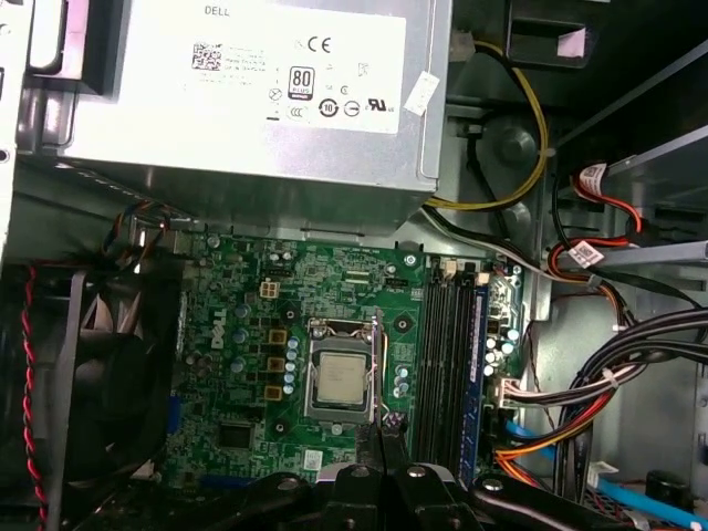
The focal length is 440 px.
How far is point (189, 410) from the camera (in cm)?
28.8
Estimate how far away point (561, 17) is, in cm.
15.8
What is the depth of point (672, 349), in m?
0.226
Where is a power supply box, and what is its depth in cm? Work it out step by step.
Location: (285, 113)
Endpoints: (54, 91), (442, 119)
Apparent size = sqrt((442 - 54)^2 + (119 - 91)^2) = 389 px
True size: about 13.6 cm
Depth = focal length * true size / apparent size = 440 * 13.6 / 389 = 15.4 cm
